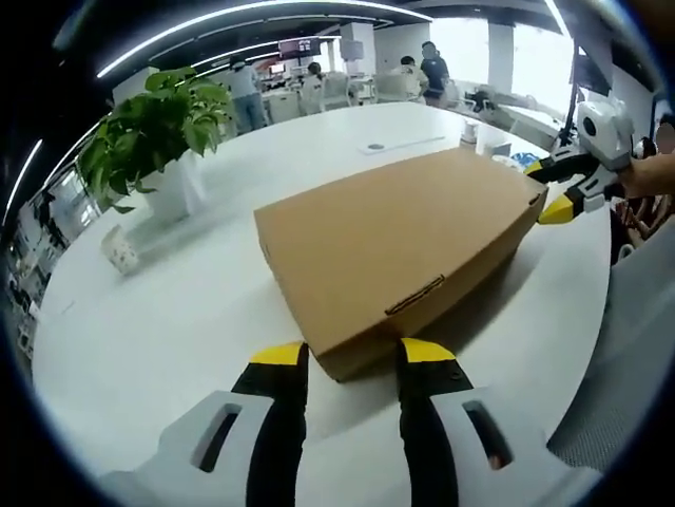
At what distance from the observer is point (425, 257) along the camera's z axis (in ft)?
0.413

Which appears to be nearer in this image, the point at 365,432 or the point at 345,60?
the point at 365,432

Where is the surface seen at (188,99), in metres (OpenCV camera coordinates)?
(-0.311, -0.283, 0.282)

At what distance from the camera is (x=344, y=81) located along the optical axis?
243.9 centimetres

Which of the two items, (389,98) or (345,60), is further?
(345,60)

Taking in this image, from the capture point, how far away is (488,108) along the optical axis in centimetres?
315.5

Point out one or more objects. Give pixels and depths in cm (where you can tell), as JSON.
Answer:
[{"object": "white table", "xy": [158, 338]}, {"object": "plant", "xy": [158, 132]}, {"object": "box", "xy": [406, 254], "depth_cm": 12.9}]

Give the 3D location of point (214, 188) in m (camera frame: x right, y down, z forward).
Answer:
(-0.317, -0.134, 0.455)

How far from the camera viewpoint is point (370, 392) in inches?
6.24

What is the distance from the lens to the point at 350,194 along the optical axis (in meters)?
0.181

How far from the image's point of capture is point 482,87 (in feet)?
10.165

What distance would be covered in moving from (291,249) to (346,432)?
0.153 m

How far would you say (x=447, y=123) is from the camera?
28.39 inches

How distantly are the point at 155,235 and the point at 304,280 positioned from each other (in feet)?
1.496

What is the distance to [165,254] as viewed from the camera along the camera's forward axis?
0.305m

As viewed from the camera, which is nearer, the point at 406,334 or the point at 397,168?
the point at 406,334

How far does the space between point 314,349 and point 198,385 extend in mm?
180

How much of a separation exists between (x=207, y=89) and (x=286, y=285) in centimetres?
47.8
